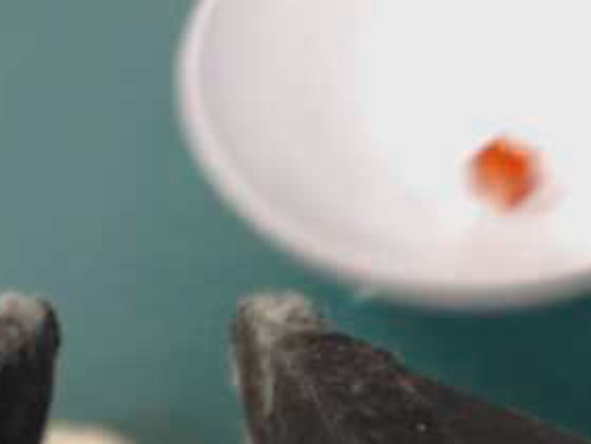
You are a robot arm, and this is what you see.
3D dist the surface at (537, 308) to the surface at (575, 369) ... 0.022 meters
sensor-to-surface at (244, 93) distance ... 0.370 meters
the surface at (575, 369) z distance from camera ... 0.375 meters
